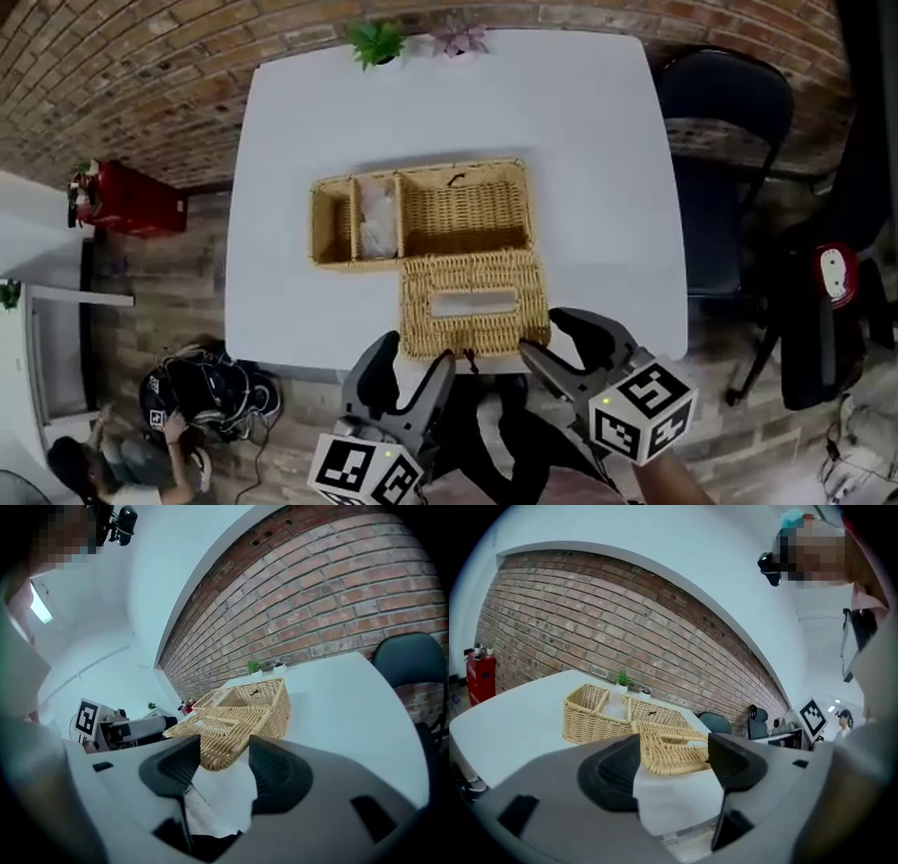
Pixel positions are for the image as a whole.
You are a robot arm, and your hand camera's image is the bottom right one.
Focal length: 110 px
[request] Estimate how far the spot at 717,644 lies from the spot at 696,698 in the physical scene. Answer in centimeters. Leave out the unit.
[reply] 41.6
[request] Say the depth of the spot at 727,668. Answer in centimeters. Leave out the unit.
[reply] 78.4
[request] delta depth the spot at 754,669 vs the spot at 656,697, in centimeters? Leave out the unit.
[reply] 26.4
